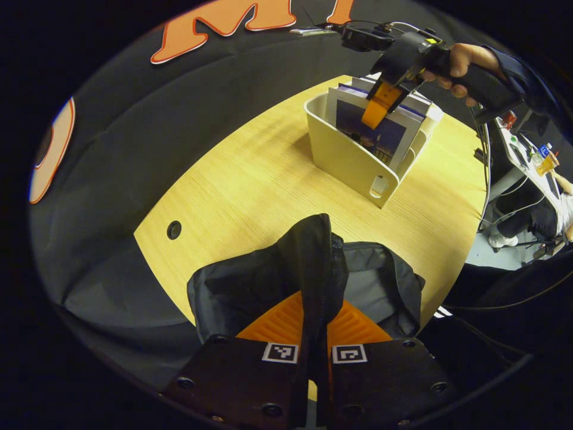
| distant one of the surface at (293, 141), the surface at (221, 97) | surface at (293, 141) |
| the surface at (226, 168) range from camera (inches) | 20.2 |
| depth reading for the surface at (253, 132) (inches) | 21.9 |
